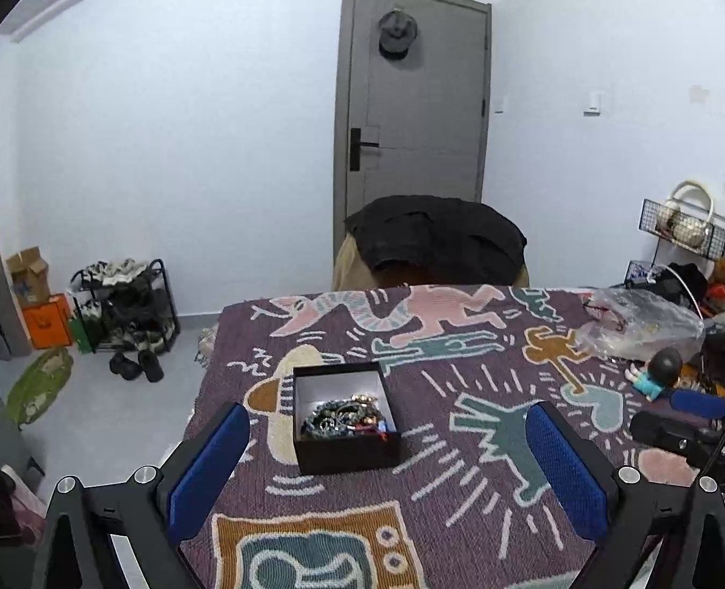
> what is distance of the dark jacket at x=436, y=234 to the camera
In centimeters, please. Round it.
84 centimeters
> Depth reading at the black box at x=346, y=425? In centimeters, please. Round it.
33 centimeters
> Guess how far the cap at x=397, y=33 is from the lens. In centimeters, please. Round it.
128 centimeters
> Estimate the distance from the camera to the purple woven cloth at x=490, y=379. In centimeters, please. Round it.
45 centimeters
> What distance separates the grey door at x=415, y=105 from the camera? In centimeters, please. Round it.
159 centimeters
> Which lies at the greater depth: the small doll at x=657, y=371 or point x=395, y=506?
the small doll at x=657, y=371
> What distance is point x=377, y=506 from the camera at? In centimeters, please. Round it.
27 centimeters
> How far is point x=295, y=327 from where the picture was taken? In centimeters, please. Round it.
57 centimeters
